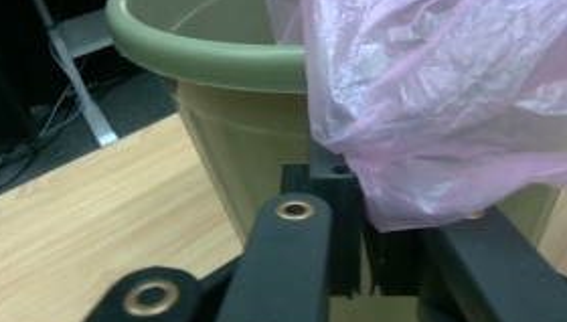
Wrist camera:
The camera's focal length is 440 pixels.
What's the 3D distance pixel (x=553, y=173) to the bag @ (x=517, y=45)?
0.9 in
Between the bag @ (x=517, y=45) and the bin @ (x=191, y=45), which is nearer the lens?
the bag
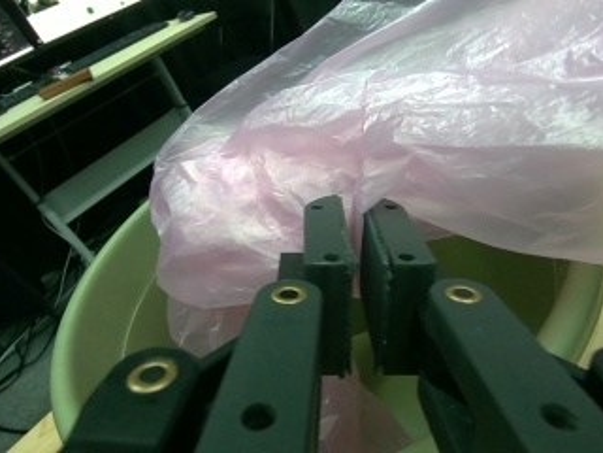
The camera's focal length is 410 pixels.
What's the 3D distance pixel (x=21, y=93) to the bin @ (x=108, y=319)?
61.7 in
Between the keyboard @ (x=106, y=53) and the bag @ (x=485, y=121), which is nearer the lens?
the bag
